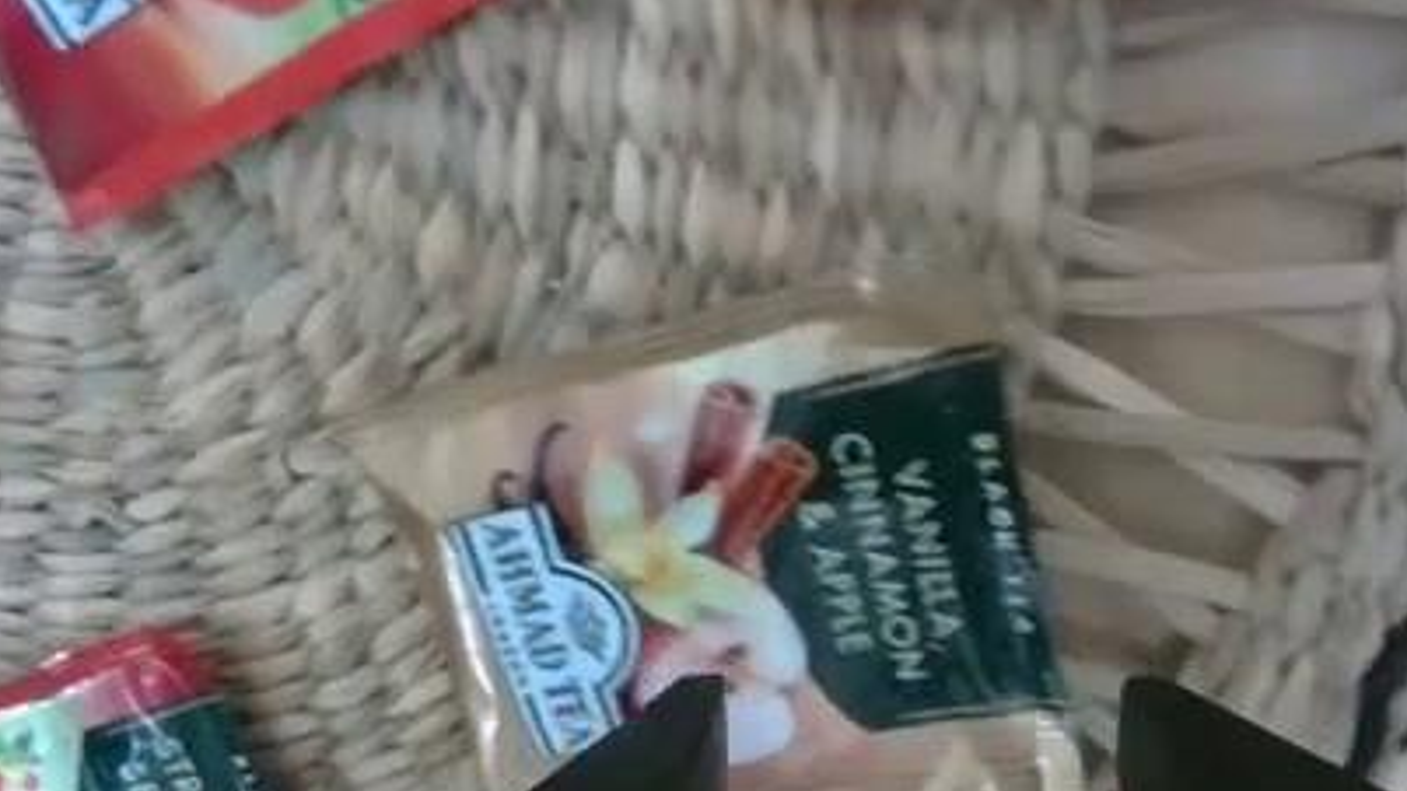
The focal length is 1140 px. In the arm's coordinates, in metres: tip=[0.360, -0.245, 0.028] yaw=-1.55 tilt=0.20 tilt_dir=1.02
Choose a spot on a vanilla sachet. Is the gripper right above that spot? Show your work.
Vanilla sachet: at (743, 582)
Going straight down, the gripper lands at: (941, 623)
Error right in the image ≈ -0.023 m
Error up in the image ≈ 0.003 m
Image right, in the arm's axes = (cos(yaw), sin(yaw)) = (cos(-1.55), sin(-1.55)) = (0.021, -1.000)
Image up, in the arm's axes = (-sin(yaw), cos(yaw)) = (1.000, 0.021)
Move = error right × image right + error up × image up = -0.023 × (0.021, -1.000) + 0.003 × (1.000, 0.021) = (0.003, 0.023) m
Target = tip + move = (0.360, -0.245) + (0.003, 0.023) = (0.363, -0.222) m
Distance to move = √(0.003² + 0.023²) = 0.023 m
Lined up (within 0.02 m)? 0.023 ≥ 0.02, so no
